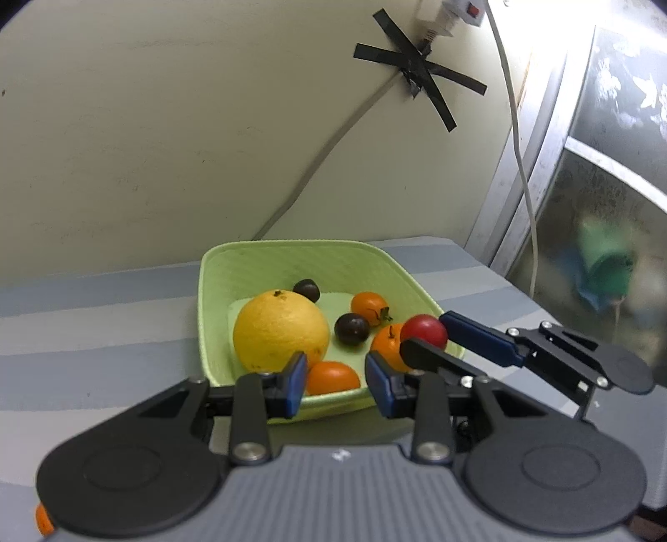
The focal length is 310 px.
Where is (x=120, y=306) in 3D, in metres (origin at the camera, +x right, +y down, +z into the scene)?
(-0.206, 0.018, 0.239)

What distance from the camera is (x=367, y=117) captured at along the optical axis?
32.4 cm

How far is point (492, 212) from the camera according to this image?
515 mm

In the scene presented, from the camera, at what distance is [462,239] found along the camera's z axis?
55.9 cm

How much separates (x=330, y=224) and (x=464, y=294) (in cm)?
19.2

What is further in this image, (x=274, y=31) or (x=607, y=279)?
(x=607, y=279)

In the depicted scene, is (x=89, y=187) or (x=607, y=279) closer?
(x=89, y=187)

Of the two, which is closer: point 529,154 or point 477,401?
point 477,401

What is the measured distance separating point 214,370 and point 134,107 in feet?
0.81

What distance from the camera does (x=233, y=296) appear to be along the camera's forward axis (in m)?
0.27

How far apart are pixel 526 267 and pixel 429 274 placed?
27.4 cm

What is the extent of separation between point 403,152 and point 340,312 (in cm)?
23.3

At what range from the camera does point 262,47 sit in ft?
0.73

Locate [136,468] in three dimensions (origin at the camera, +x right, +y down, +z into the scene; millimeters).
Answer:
(-43, 38, 46)

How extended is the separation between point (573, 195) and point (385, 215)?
13.64 inches

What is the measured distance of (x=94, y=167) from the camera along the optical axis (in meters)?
0.21

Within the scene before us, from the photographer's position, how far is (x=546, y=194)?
45.6 centimetres

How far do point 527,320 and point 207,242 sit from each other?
40.2cm

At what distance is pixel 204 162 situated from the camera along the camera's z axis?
27.3 centimetres

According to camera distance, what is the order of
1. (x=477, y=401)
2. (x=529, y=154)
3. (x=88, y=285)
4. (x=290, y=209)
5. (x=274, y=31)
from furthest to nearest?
1. (x=529, y=154)
2. (x=290, y=209)
3. (x=88, y=285)
4. (x=274, y=31)
5. (x=477, y=401)

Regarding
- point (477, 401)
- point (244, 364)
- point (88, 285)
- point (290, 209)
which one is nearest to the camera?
point (477, 401)

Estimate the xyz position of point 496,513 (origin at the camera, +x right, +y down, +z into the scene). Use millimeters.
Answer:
(28, 40, 39)

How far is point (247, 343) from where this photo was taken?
184 millimetres
